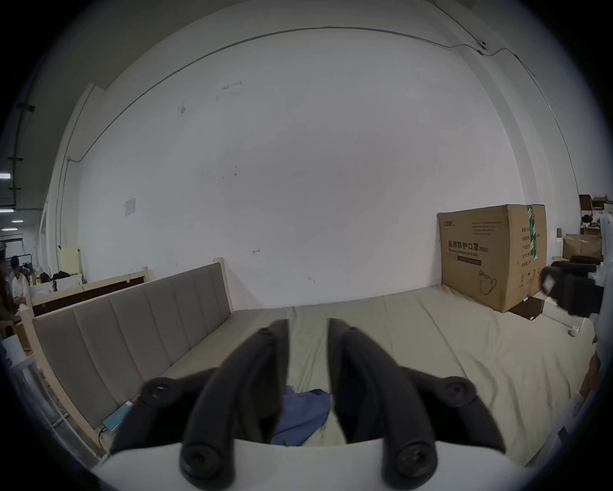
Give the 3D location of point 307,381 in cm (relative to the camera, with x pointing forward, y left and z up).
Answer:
(46.3, -0.2, -41.9)

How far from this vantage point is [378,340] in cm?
62.1

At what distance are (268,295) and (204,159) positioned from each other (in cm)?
111.3

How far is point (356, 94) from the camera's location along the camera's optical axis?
1.031 meters

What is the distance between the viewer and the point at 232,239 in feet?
3.798

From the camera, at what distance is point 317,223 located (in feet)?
3.644

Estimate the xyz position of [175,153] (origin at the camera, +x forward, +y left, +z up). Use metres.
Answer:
(1.163, 1.131, 0.794)

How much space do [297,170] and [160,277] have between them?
143.3 centimetres

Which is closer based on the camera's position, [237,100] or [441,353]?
[441,353]

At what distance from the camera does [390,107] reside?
1.012 metres

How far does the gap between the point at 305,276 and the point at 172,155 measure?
1.510 metres

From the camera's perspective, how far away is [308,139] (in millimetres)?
1082

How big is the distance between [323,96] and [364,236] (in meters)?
1.082

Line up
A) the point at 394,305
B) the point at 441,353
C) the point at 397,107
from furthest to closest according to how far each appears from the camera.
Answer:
the point at 397,107
the point at 394,305
the point at 441,353

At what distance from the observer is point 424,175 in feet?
3.373

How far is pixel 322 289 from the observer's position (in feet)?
3.711

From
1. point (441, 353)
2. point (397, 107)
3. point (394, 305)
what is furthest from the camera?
point (397, 107)

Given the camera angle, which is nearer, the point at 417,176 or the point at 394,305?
the point at 394,305

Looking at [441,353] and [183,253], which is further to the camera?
[183,253]

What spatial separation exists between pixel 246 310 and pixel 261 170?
945 mm

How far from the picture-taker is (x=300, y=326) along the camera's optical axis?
0.852 meters

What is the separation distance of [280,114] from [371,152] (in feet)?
2.314

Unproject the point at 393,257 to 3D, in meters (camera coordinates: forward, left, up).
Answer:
(1.087, -0.557, -0.074)
